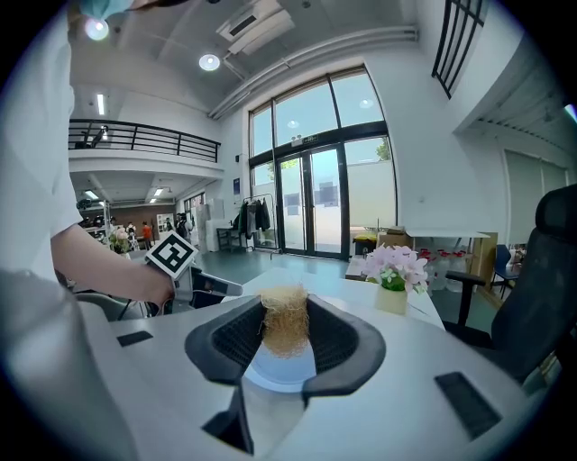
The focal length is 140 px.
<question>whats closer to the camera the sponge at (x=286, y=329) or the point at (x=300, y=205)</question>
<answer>That would be the sponge at (x=286, y=329).</answer>
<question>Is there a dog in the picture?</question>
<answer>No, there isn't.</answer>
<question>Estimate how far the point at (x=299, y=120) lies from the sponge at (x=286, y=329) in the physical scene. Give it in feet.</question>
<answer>approx 12.5 feet</answer>
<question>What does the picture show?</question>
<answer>A gripper holds a tan, fibrous object over a white table in a bright, high-ceilinged room with tall glass doors, potted flowers, an office chair and a person at the left.</answer>
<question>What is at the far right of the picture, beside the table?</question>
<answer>It is a black office chair.</answer>
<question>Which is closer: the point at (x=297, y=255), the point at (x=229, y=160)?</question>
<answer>The point at (x=297, y=255) is closer.</answer>
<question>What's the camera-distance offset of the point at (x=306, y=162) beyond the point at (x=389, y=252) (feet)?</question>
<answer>It's 8.3 feet farther away.</answer>
